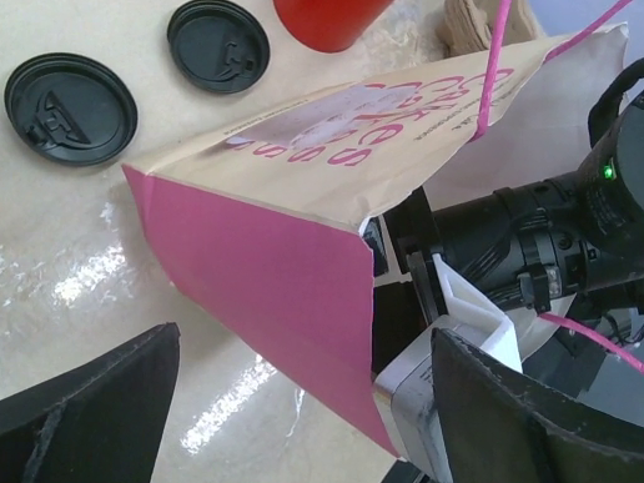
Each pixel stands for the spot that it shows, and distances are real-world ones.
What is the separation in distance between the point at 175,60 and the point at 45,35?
101 mm

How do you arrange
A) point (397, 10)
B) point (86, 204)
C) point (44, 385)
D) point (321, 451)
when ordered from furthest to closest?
point (397, 10) → point (321, 451) → point (86, 204) → point (44, 385)

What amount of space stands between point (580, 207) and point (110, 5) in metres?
0.416

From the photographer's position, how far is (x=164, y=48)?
0.441 meters

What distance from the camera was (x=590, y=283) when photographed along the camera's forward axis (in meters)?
0.212

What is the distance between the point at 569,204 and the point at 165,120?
34.2 cm

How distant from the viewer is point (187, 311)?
40.8 cm

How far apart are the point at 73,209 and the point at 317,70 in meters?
0.277

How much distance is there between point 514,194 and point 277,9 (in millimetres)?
376

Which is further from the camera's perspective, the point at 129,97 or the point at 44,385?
the point at 129,97

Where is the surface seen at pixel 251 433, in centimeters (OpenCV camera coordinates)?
(-6.0, 16.5, 41.1)

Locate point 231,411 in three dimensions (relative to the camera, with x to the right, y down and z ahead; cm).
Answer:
(-7.7, 14.4, 40.7)

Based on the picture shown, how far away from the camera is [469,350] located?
0.117 m

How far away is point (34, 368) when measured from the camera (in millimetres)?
350

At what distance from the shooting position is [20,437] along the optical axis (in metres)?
0.070

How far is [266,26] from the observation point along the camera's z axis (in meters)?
0.494

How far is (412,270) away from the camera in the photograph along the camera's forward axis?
193 mm

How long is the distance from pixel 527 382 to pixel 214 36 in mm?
445

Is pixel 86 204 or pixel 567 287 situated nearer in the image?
pixel 567 287

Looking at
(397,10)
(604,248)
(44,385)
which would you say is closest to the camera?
(44,385)

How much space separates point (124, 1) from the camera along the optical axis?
0.432m

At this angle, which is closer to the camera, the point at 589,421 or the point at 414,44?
the point at 589,421

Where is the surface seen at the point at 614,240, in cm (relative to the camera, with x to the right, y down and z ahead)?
(10.8, 0.0, 17.6)
